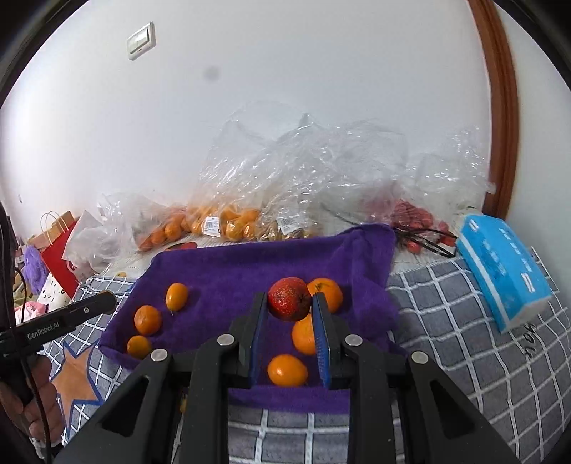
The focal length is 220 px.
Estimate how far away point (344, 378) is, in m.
0.064
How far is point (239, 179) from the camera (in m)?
0.393
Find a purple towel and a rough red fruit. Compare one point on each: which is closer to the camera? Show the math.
Purple towel: pixel (223, 277), depth ≈ 31.7 cm
Rough red fruit: pixel (288, 295), depth ≈ 11.1 cm
Compare the depths: 11.1 < 31.7
Closer: rough red fruit
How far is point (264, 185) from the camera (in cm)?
38.8
